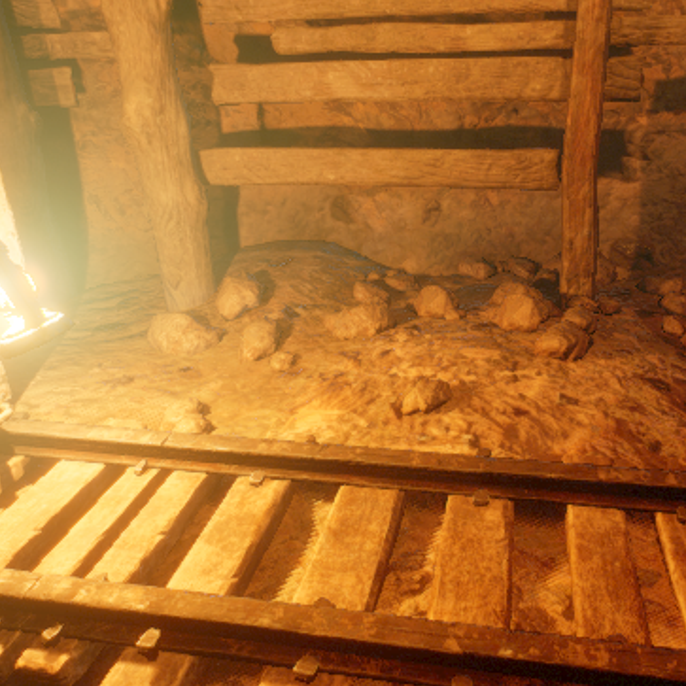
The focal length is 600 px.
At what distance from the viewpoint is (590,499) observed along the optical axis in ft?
7.05

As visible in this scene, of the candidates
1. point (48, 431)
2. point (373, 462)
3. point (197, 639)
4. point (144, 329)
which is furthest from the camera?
point (144, 329)

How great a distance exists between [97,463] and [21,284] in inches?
33.3

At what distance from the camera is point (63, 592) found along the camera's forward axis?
1989 millimetres

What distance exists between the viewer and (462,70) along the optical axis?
3390mm

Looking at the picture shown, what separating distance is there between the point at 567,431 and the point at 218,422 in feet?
5.53

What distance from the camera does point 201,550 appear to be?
2194 millimetres

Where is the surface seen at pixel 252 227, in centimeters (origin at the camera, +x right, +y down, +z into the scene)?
(-70, -95, 492)

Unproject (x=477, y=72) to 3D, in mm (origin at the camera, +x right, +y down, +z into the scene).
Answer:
(799, -1616, 3370)

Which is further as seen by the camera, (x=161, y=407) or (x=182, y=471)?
(x=161, y=407)

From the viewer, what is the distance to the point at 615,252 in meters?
4.11

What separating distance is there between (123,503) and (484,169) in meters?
2.63

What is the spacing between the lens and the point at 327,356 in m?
3.53

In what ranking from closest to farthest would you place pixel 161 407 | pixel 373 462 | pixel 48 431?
pixel 373 462 → pixel 48 431 → pixel 161 407

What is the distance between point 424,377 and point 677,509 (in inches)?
53.6

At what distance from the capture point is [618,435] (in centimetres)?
258

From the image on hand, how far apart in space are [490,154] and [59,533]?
2.88 m

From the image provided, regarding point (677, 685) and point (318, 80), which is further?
point (318, 80)

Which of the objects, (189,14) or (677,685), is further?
(189,14)

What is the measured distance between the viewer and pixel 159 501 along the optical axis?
2.44m

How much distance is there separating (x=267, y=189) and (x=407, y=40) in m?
1.76

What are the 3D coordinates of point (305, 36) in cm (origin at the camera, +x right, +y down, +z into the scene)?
(-23, -188, 358)

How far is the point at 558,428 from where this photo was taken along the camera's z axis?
2633mm
